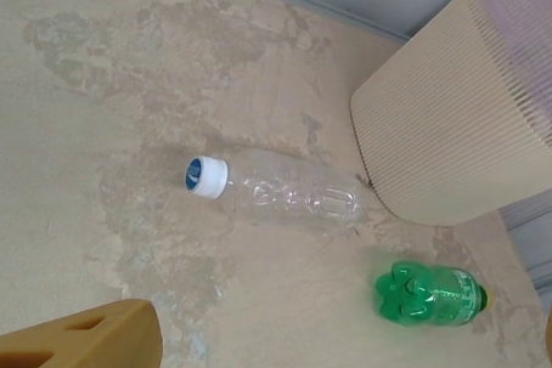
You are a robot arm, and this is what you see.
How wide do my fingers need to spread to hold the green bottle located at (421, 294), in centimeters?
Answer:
approx. 5.6 cm
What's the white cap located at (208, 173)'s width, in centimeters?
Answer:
approx. 3.2 cm
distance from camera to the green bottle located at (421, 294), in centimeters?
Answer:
approx. 44.7 cm
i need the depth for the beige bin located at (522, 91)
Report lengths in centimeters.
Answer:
approx. 43.3 cm
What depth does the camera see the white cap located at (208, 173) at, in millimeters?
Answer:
approx. 355 mm
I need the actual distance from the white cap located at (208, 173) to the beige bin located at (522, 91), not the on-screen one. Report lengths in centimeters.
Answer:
approx. 28.4 cm
